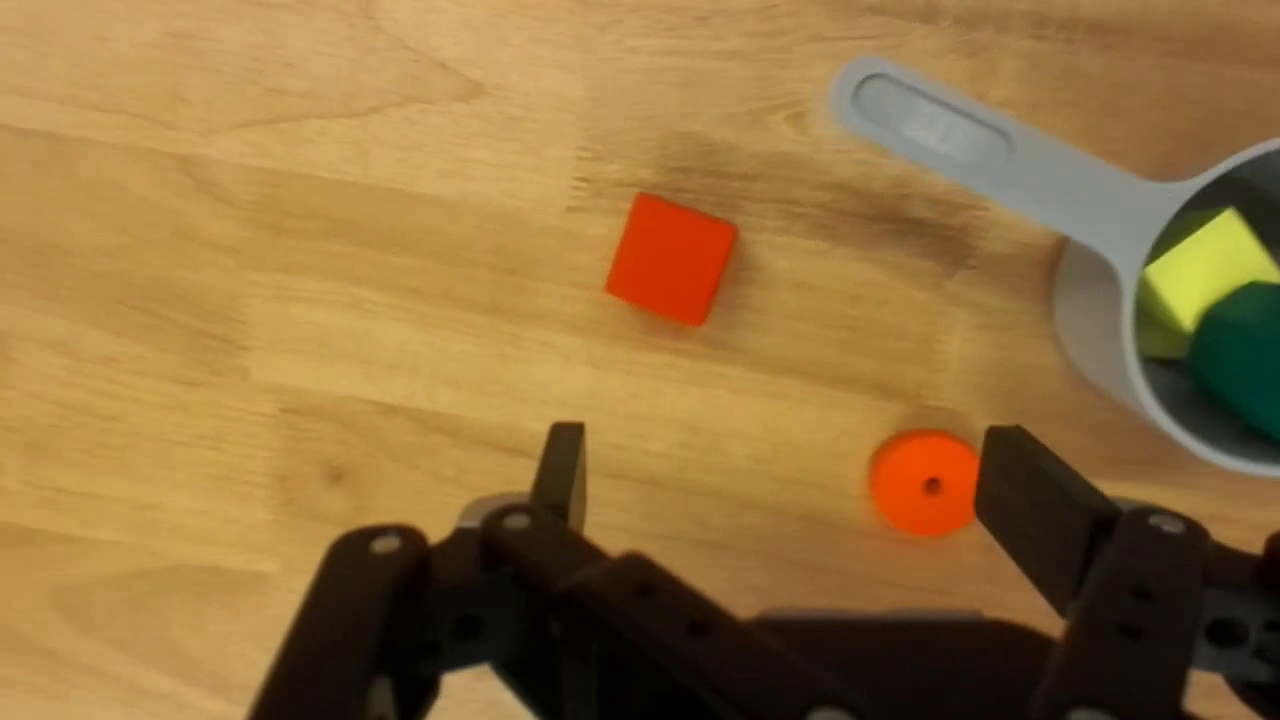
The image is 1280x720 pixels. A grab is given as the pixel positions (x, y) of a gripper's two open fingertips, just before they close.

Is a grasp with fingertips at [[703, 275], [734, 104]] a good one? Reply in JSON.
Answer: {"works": false, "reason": "finger_hits_object"}

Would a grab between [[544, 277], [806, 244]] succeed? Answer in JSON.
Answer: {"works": true}

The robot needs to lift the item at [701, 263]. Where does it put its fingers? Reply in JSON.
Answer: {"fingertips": [[594, 230], [751, 284]]}

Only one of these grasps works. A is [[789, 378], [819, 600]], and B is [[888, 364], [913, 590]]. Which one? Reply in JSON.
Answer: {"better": "B", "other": "misses"}

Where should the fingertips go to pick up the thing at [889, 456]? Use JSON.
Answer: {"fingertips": [[848, 519], [988, 424]]}

